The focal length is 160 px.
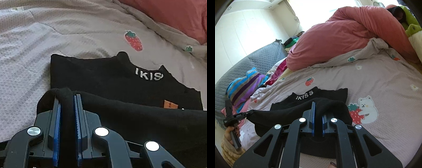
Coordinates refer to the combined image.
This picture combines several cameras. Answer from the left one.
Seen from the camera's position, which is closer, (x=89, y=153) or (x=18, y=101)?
(x=89, y=153)

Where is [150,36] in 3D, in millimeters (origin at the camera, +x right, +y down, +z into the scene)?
(156, -147, 499)

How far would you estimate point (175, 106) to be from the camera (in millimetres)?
343

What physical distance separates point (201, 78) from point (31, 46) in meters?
0.571

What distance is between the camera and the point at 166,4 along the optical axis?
18.58 inches

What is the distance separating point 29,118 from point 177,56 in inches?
19.37

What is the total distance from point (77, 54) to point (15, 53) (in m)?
0.115

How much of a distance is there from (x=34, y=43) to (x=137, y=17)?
0.375m

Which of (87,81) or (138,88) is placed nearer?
(87,81)

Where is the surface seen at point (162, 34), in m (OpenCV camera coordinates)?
(0.209, -0.161, 0.525)

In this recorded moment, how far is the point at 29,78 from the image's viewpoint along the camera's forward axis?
225mm

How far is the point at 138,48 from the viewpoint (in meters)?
0.427

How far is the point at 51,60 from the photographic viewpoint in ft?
0.793

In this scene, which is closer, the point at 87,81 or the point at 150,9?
the point at 87,81

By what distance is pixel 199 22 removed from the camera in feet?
1.791

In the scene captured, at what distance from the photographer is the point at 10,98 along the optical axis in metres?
0.194

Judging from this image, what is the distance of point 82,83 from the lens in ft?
0.828
